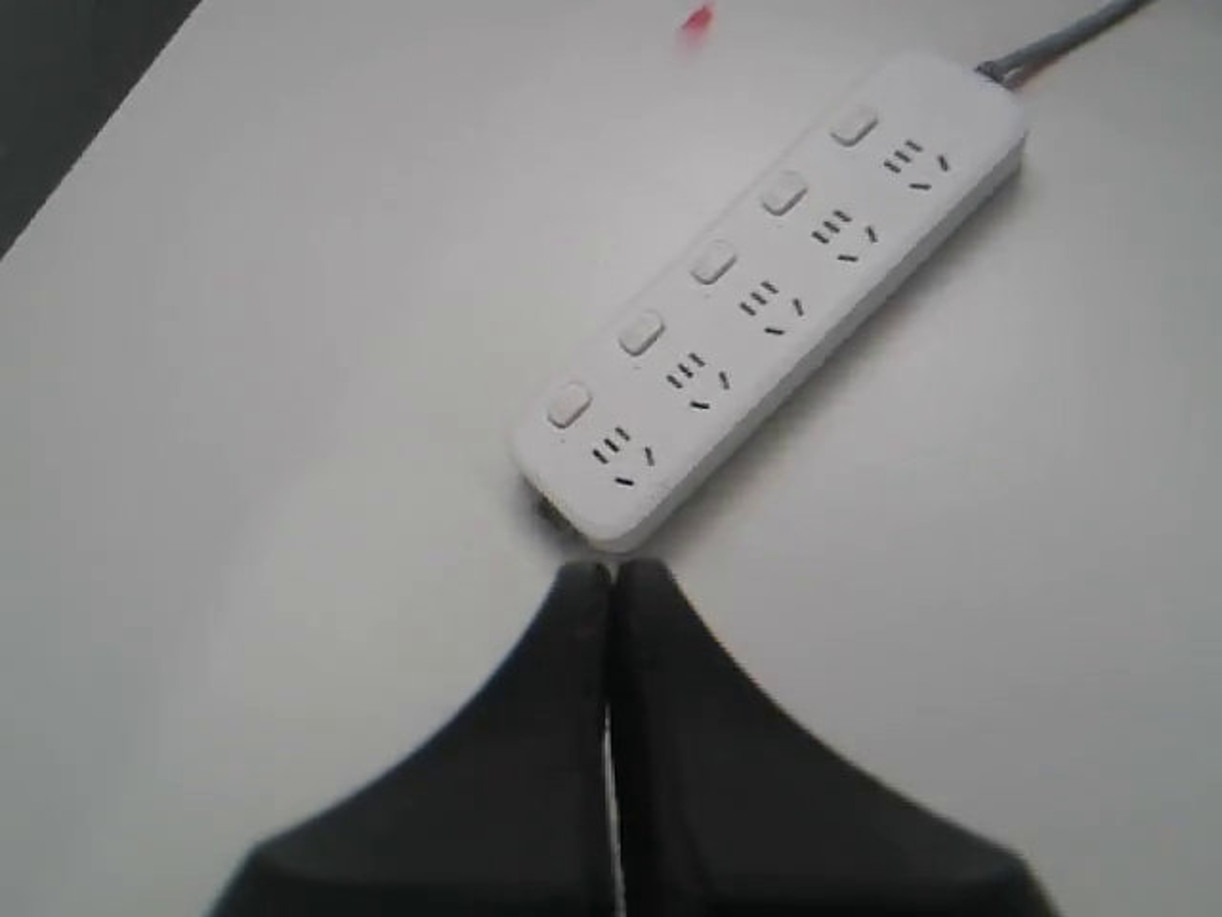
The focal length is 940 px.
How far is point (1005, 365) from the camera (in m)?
0.369
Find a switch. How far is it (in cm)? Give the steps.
Location: (569, 402)
Opposite edges: (551, 421), (585, 387)
Size in the image = sqrt((585 - 551)**2 + (421 - 387)**2) = 48 px
Real size ~ 1.8 cm
Depth = focal length * real size / size in the image = 940 * 1.8 / 48 = 35.2 cm
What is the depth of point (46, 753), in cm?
40.7
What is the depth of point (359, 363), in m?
0.441
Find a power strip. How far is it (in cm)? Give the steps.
Location: (652, 405)
Opposite edges: (551, 504), (983, 80)
Size in the image = sqrt((983 - 551)**2 + (504 - 80)**2) = 605 px
Real size ~ 23.7 cm
Depth = focal length * real size / size in the image = 940 * 23.7 / 605 = 36.8 cm
